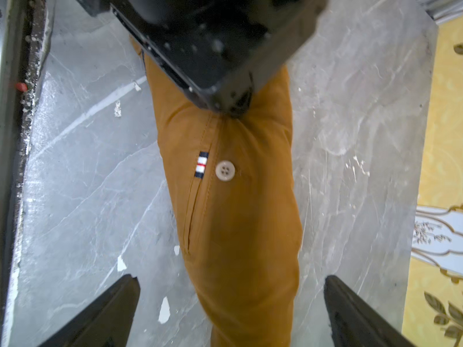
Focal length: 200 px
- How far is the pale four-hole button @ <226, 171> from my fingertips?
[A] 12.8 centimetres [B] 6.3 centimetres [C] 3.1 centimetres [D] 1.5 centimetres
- [B] 6.3 centimetres
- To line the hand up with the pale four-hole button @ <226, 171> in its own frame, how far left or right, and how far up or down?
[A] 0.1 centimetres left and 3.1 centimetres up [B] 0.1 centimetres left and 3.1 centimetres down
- [A] 0.1 centimetres left and 3.1 centimetres up
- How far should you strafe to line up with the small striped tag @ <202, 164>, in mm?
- 16 millimetres left.
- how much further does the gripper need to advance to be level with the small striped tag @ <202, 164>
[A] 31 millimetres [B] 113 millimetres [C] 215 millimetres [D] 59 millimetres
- [D] 59 millimetres
